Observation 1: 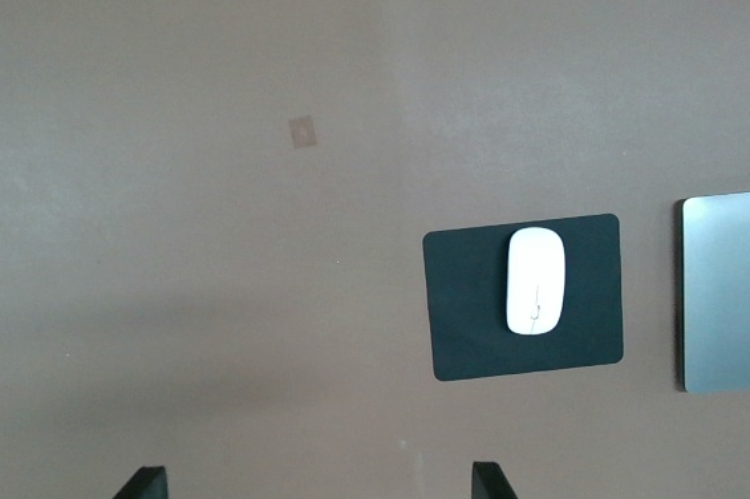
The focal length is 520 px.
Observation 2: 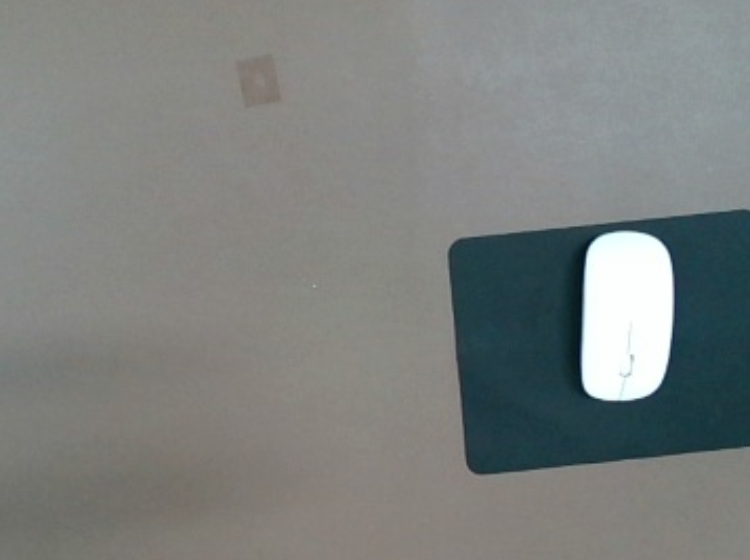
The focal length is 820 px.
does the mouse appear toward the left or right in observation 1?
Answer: right
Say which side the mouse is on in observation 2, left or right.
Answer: right
